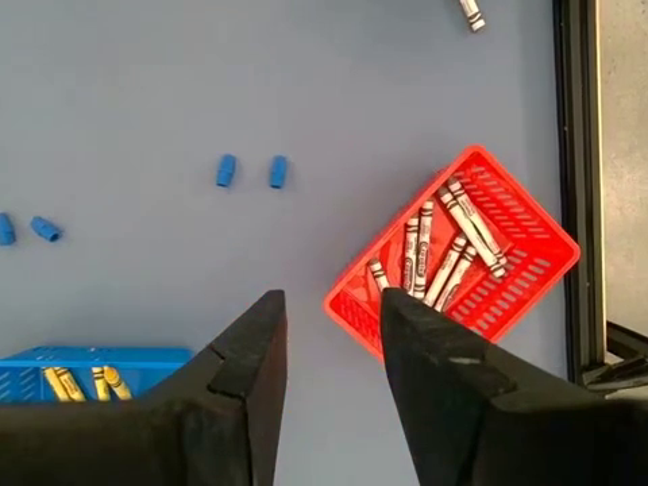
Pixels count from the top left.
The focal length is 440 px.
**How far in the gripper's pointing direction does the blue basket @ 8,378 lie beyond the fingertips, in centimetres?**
17.0 cm

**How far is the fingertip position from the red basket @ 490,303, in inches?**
10.6 in

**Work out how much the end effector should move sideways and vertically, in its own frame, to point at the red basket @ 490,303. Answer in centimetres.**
14.2 cm to the right; 10.8 cm down

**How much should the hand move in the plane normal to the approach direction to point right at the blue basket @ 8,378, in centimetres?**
21.8 cm to the left; 15.3 cm down

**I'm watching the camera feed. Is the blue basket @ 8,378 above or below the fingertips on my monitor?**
below

